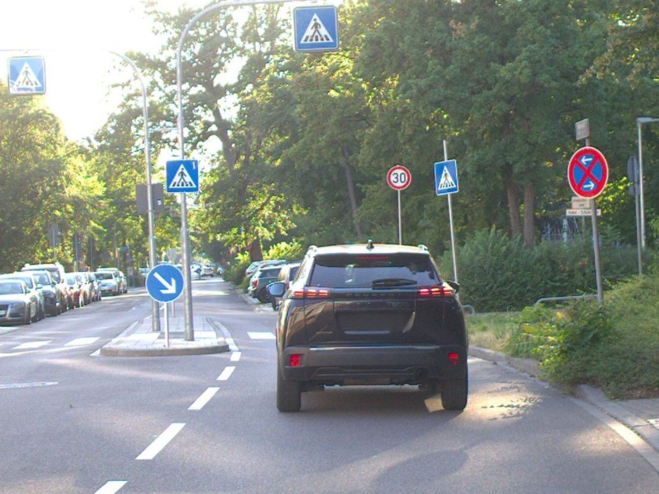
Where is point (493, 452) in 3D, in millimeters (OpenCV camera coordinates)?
(1212, 1502, 15138)

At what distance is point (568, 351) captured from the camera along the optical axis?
70.7ft

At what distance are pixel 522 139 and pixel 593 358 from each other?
30.8 meters

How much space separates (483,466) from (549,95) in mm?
38142

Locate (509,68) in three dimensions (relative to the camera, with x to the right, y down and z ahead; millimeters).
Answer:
(4449, -4382, 50760)

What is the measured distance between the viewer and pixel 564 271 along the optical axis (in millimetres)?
50590

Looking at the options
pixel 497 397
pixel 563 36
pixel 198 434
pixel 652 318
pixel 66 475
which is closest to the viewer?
pixel 66 475

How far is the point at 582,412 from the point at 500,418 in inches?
37.5

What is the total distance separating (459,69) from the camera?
50240 mm

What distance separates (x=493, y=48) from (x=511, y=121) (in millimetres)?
2729

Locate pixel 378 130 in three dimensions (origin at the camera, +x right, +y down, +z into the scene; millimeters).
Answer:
(1632, -3821, 68150)

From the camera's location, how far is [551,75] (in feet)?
171

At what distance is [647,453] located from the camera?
15.0m

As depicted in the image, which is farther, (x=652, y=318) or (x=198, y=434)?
(x=652, y=318)

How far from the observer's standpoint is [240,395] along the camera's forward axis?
20.8 metres

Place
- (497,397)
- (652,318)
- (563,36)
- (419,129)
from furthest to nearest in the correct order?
(419,129)
(563,36)
(652,318)
(497,397)

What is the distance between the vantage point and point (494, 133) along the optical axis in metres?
52.6

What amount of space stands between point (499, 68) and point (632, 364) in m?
30.8

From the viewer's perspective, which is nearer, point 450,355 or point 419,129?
point 450,355

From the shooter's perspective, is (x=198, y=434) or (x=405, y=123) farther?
(x=405, y=123)

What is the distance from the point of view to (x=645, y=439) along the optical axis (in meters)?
15.9

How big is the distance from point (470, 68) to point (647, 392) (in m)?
30.8

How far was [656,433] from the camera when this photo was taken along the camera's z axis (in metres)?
16.5
